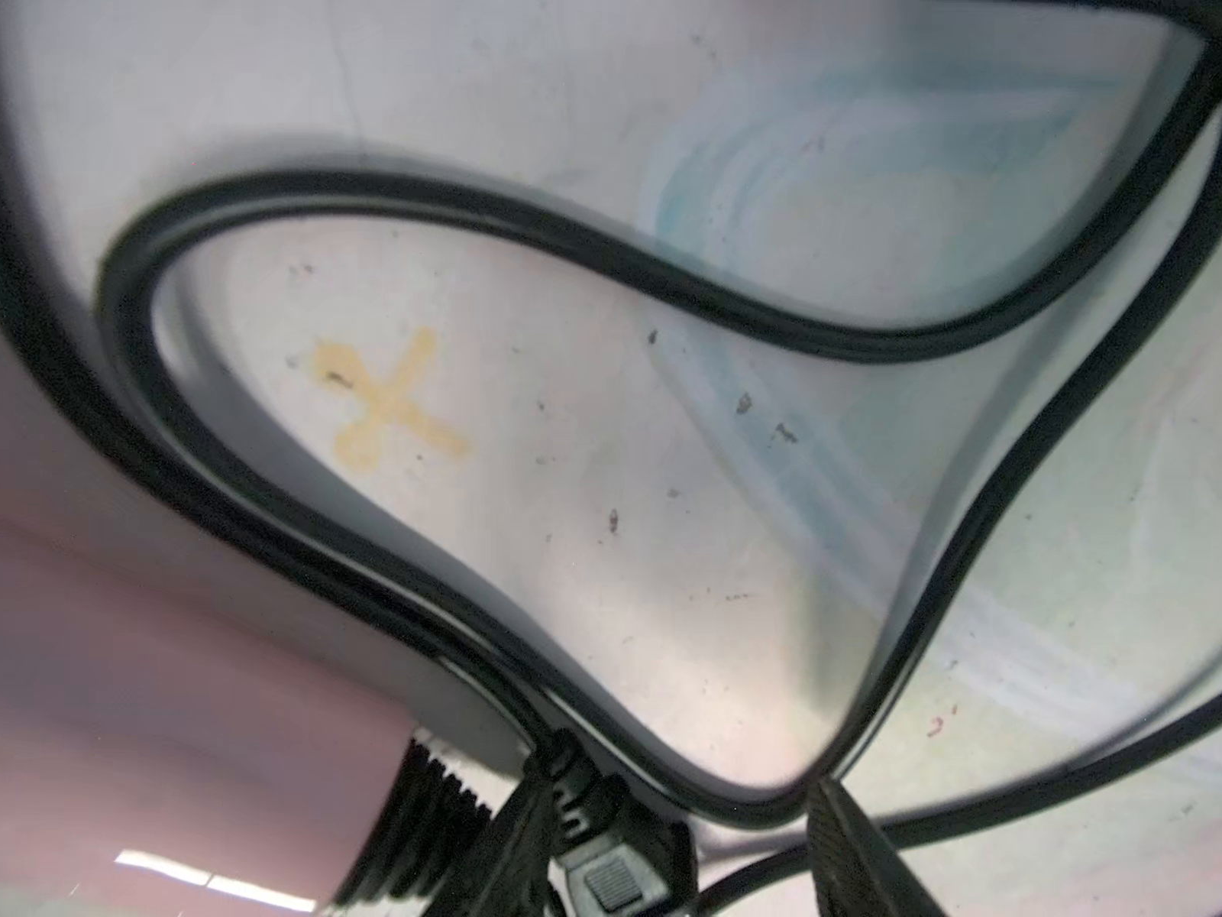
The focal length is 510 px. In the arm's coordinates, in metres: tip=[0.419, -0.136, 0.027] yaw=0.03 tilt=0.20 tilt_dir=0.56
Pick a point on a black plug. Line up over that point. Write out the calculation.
Black plug: pixel (600, 859)
Where the gripper would land: (673, 729)
Error right in the image ≈ -0.016 m
Error up in the image ≈ -0.013 m
Image right, in the arm's axes = (cos(yaw), sin(yaw)) = (cos(0.03), sin(0.03)) = (1.000, 0.030)
Image up, in the arm's axes = (-sin(yaw), cos(yaw)) = (-0.030, 1.000)
Move = error right × image right + error up × image up = -0.016 × (1.000, 0.030) + (-0.013) × (-0.030, 1.000) = (-0.016, -0.013) m
Target = tip + move = (0.419, -0.136) + (-0.016, -0.013) = (0.403, -0.149) m
Length of the move = √((-0.016)² + (-0.013)²) = 0.021 m
Lined up to begin with (within 0.02 m)? 0.021 ≥ 0.02, so no
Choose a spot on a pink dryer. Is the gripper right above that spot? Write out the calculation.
Pink dryer: pixel (125, 716)
Where the gripper would land: (673, 729)
Error right in the image ≈ -0.075 m
Error up in the image ≈ 0.032 m
Image right, in the arm's axes = (cos(yaw), sin(yaw)) = (cos(0.03), sin(0.03)) = (1.000, 0.030)
Image up, in the arm's axes = (-sin(yaw), cos(yaw)) = (-0.030, 1.000)
Move = error right × image right + error up × image up = -0.075 × (1.000, 0.030) + 0.032 × (-0.030, 1.000) = (-0.076, 0.030) m
Target = tip + move = (0.419, -0.136) + (-0.076, 0.030) = (0.343, -0.106) m
Length of the move = √((-0.076)² + 0.030²) = 0.082 m
Lined up (within 0.02 m)? 0.082 ≥ 0.02, so no
